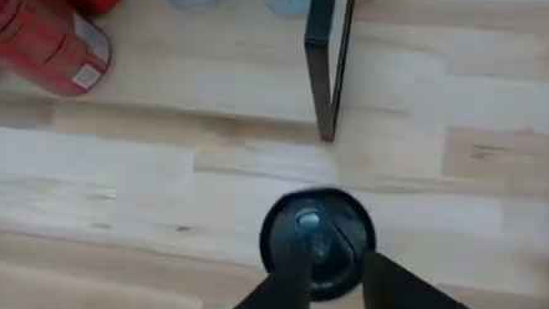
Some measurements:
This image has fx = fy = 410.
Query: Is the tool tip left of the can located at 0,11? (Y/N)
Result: N.
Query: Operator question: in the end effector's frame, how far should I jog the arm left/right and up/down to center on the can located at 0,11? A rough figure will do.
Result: 18 cm to the left; 8 cm up.
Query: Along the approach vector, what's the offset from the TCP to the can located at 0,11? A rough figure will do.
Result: ~16 cm.
